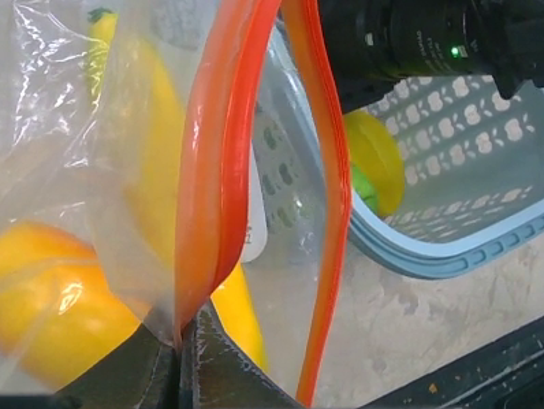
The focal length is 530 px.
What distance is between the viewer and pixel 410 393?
1.493 ft

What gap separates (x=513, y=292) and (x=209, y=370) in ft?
1.724

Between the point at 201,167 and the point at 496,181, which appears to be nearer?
the point at 201,167

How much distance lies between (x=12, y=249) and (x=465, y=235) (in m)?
0.232

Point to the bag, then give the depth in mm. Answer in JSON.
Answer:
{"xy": [44, 82], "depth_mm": 355}

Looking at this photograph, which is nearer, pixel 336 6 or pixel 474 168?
pixel 336 6

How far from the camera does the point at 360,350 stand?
1.450 feet

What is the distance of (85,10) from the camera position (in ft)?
1.213

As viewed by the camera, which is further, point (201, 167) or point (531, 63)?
point (531, 63)

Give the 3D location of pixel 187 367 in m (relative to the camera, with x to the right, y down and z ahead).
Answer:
(-0.014, 0.028, 0.089)

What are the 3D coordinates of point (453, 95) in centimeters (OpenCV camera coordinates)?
(13.3, -8.1, 40.8)

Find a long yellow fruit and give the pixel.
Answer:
(153, 137)

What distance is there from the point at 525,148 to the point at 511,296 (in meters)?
0.223

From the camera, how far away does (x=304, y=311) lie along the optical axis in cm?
40.1

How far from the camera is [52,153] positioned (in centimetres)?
33.5

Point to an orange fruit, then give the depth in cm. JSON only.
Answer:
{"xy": [37, 294], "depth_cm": 23.5}

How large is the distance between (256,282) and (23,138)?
0.632 ft

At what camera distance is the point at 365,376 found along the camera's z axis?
1.436 ft

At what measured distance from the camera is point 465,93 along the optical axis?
402 millimetres

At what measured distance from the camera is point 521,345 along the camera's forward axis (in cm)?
53.3
